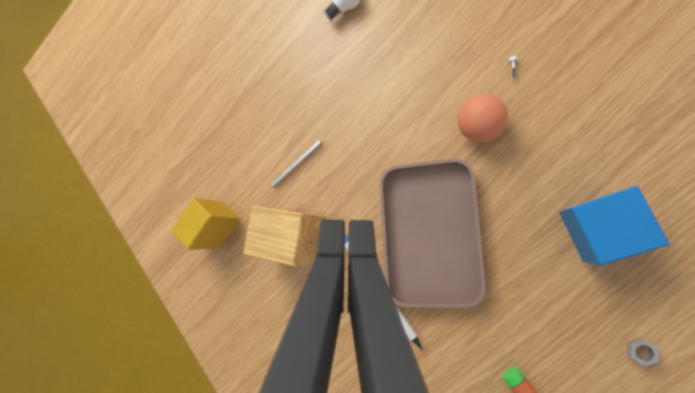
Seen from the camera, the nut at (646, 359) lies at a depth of 10.0 in.
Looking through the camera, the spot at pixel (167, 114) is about 17.3 in away.
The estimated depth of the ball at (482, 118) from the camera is 10.9 in.
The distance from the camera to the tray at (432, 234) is 12.4 in.
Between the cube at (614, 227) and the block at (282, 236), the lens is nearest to the cube.
